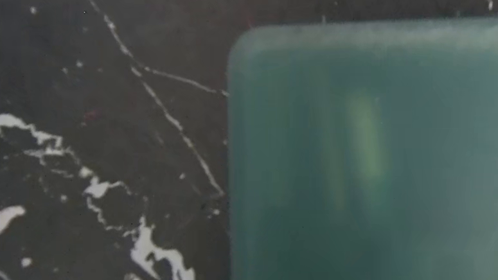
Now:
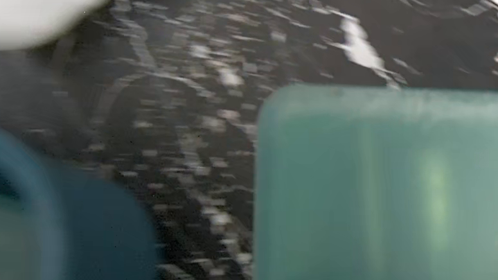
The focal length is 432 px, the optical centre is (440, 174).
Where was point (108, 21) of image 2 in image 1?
out of view
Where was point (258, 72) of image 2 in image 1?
out of view
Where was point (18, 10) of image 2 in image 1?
out of view
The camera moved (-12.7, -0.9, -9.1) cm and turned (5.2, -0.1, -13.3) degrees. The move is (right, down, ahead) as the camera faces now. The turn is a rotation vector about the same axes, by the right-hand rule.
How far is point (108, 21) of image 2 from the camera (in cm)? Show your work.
Same point in image 1: out of view, so can't triangulate
Depth by eye ≈ 23.1 cm
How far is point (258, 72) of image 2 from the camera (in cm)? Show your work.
Same point in image 1: out of view, so can't triangulate
Depth by eye ≈ 22.2 cm
